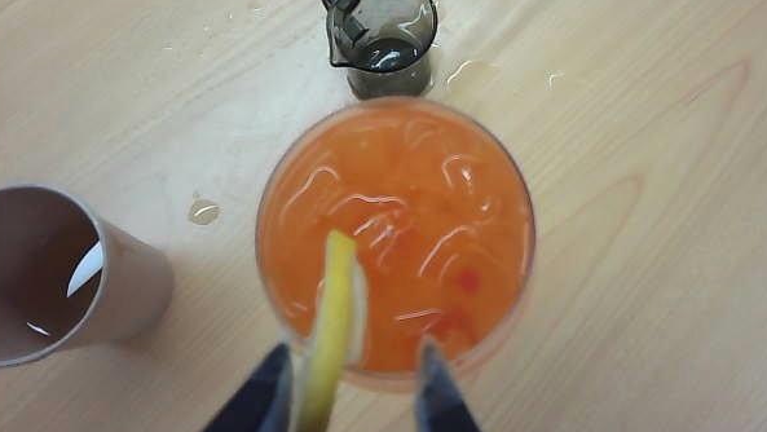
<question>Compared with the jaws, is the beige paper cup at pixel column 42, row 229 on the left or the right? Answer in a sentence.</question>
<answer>Compared with the jaws, the beige paper cup at pixel column 42, row 229 is off to the left.</answer>
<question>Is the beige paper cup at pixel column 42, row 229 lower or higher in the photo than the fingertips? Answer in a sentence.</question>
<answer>The beige paper cup at pixel column 42, row 229 is higher in the photo.</answer>
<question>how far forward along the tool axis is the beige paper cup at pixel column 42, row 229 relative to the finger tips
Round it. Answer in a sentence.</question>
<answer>Looking down the gripper's axis, the fingertips are behind the beige paper cup at pixel column 42, row 229 by 16 cm.</answer>
